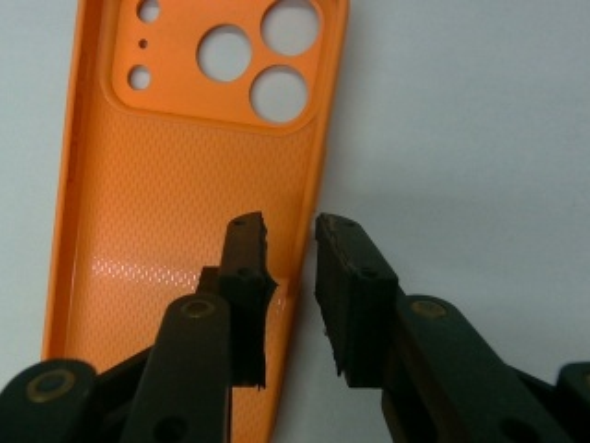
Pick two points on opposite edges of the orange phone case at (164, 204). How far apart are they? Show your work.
Physical size ≈ 7.6 cm
Edge pixels: (59, 191), (307, 222)
Apparent size = sqrt((307 - 59)^2 + (222 - 191)^2) = 250 px
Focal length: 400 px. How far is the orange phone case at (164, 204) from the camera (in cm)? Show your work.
Depth = focal length * physical size / apparent size = 400 * 7.6 / 250 = 12.2 cm
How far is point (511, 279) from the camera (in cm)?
11.0
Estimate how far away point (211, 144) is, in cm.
12.0
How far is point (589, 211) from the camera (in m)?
0.105
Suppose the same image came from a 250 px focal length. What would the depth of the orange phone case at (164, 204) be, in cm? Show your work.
Depth = focal length * physical size / apparent size = 250 * 7.6 / 250 = 7.6 cm
